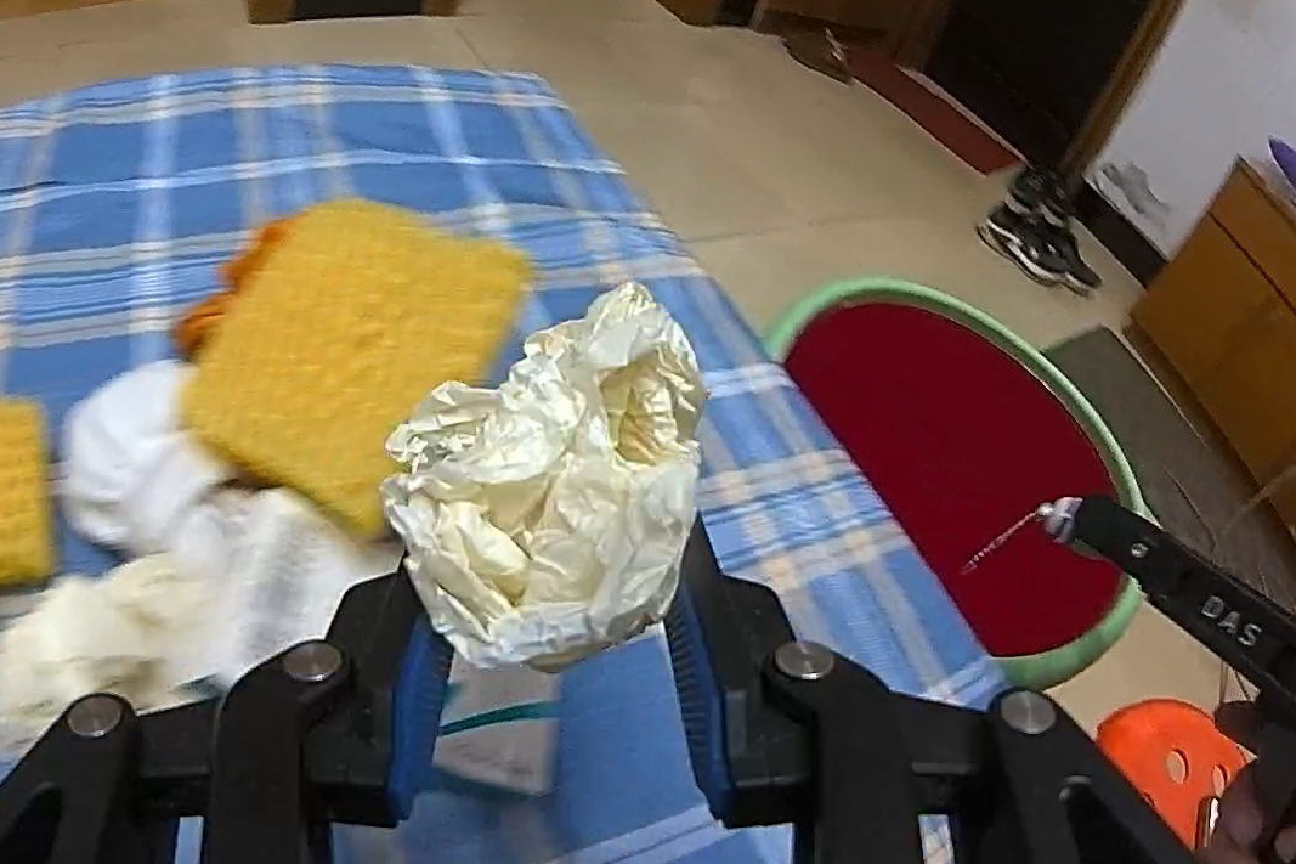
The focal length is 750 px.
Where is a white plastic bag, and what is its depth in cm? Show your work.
Position in the image: (541, 498)
Edge pixels: (504, 382), (642, 629)
Size in the image = √((642 - 504)² + (629 - 382)²) = 283 px
Physical size ≈ 3.8 cm
Distance = focal length × physical size / size in the image = 750 × 3.8 / 283 = 10.1 cm
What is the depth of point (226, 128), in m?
0.334
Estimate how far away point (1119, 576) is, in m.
0.290
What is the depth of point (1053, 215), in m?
1.859
